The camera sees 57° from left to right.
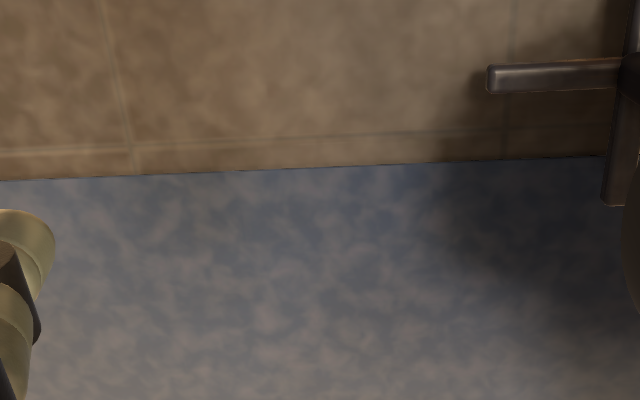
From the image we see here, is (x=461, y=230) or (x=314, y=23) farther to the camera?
(x=461, y=230)

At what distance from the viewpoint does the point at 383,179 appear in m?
0.960

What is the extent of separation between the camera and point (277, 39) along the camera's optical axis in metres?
0.876

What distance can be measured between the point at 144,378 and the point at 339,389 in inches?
15.28

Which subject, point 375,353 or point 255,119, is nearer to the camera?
point 255,119

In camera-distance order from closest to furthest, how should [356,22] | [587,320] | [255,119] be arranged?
[356,22]
[255,119]
[587,320]

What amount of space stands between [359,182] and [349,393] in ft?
1.498

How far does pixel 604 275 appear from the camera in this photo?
3.344 feet

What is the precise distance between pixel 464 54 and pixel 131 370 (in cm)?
85.7

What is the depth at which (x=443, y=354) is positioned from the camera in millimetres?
1111

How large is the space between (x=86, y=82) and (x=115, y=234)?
10.54 inches

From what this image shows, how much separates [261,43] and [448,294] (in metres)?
0.540

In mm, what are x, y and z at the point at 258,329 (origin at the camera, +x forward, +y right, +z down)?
(1106, -115, 243)

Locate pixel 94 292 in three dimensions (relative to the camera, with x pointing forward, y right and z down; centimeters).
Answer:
(108.7, -41.6, 17.0)

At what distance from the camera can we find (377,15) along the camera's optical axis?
85.5cm

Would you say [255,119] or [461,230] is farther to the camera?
[461,230]

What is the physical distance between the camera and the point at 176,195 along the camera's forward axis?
0.991 metres

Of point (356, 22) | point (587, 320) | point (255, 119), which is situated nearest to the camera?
point (356, 22)

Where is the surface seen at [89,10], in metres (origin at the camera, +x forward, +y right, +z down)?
(0.871, -0.341, -0.280)

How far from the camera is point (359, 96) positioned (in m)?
0.908

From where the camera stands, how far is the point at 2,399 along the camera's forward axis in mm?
81

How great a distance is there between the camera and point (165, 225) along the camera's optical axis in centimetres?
101.7

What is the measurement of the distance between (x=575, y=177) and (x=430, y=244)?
0.255 meters
